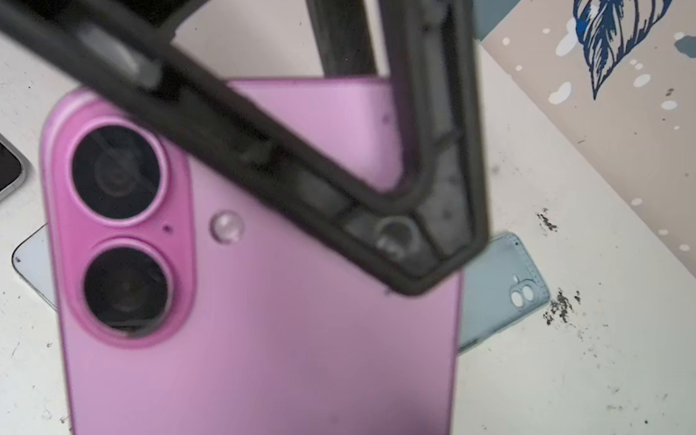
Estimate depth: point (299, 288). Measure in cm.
about 7.0 cm

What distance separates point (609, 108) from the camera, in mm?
about 578 mm

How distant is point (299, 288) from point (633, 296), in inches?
about 22.5 in

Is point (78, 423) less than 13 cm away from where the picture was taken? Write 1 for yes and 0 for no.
1

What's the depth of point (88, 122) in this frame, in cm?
about 5.7 cm

